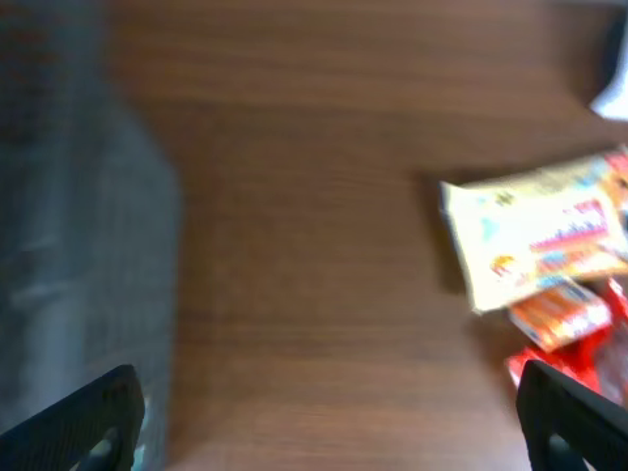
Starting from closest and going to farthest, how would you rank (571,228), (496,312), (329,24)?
(571,228)
(496,312)
(329,24)

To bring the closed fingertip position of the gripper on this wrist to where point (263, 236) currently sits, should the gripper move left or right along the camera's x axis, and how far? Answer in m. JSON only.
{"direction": "left", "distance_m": 0.057}

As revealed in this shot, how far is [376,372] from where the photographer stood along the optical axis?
1.455 ft

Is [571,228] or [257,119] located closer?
[571,228]

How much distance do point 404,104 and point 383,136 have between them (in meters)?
0.046

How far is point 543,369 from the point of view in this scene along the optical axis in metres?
0.084

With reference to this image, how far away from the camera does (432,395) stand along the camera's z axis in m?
0.440

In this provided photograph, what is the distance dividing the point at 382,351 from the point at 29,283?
36.3 cm

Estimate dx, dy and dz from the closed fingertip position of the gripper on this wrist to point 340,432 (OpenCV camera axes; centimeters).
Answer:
(2.5, 17.0, 34.3)

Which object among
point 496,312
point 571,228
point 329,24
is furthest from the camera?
point 329,24

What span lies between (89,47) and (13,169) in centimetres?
16.0

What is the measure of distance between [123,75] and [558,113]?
495 mm

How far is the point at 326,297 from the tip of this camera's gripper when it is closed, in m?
0.359

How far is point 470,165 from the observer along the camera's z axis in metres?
0.467

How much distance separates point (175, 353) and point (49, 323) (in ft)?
0.408

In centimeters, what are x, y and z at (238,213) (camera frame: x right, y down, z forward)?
(-8.1, -2.3, 46.4)

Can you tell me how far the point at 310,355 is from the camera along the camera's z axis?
44.7 cm

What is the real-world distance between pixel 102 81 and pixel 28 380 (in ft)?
1.051

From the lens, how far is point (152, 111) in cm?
47.8

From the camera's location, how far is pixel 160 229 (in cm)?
44.6

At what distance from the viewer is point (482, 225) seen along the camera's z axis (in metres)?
0.429

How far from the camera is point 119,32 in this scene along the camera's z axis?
490 millimetres

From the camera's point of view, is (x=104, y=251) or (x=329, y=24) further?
(x=329, y=24)

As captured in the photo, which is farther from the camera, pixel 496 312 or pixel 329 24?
pixel 329 24

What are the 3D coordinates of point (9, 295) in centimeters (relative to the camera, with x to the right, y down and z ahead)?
(-30.0, 5.9, 42.9)

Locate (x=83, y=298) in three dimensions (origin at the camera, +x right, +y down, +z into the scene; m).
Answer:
(-0.228, 0.063, 0.428)

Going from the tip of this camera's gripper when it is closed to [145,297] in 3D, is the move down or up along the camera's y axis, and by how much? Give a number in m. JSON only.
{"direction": "down", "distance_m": 0.028}
